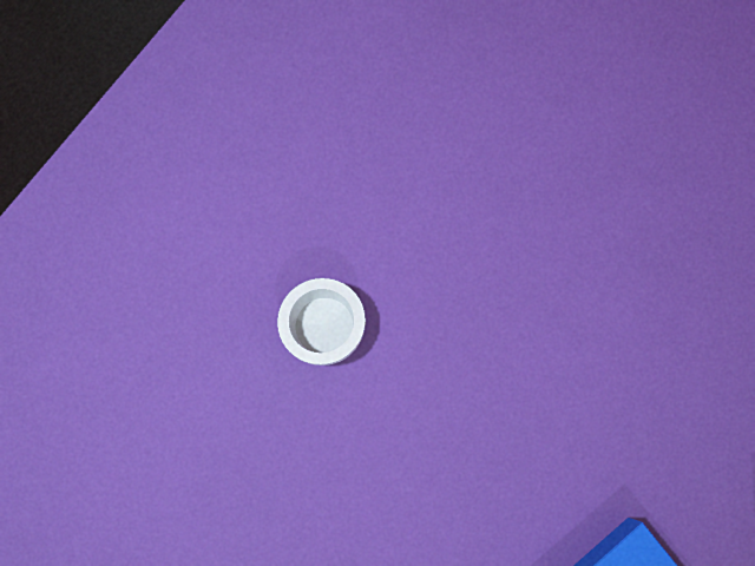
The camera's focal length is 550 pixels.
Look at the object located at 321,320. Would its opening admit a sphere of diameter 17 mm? yes
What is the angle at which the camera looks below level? approx. 75 deg
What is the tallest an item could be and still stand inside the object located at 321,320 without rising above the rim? approx. 13 mm
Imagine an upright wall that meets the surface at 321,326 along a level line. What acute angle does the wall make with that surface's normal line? approx. 0 deg
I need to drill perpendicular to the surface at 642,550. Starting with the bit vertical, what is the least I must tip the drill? approx. 0 deg
